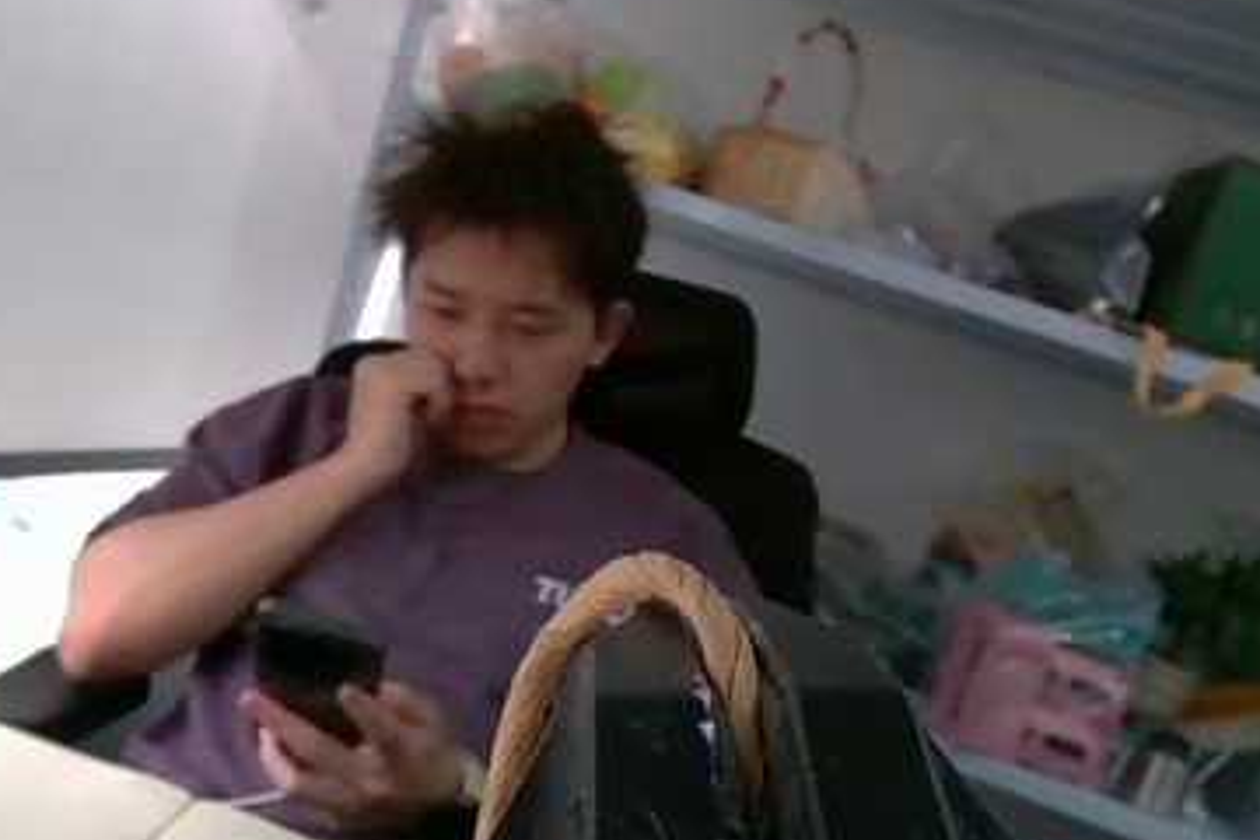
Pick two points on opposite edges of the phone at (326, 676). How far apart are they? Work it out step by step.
Real size ~ 7.5 cm
Opposite edges: (257, 654), (370, 691)
Apparent size = sqrt((370 - 257)**2 + (691 - 654)**2) = 119 px
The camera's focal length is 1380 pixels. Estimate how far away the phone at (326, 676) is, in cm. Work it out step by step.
Distance = focal length * real size / apparent size = 1380 * 7.5 / 119 = 87.0 cm
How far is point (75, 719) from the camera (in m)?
1.007
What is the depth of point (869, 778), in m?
0.072
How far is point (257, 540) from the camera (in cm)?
99.9
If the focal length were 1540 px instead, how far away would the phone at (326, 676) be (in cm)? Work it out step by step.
Distance = focal length * real size / apparent size = 1540 * 7.5 / 119 = 97.1 cm
